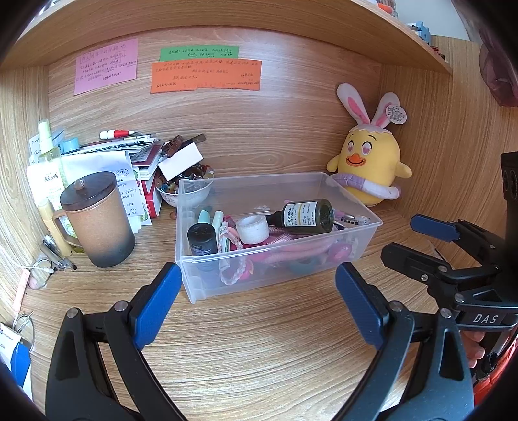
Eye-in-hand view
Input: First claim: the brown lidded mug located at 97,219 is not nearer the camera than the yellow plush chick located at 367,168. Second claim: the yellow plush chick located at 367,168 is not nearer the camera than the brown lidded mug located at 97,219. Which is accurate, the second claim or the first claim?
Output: The second claim
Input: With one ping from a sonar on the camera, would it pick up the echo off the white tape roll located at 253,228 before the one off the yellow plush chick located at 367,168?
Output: Yes
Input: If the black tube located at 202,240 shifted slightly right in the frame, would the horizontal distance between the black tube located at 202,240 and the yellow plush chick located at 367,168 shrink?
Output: Yes
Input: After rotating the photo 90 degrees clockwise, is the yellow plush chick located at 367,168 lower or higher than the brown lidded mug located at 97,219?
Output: Lower
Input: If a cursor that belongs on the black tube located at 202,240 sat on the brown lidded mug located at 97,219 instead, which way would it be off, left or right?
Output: Left
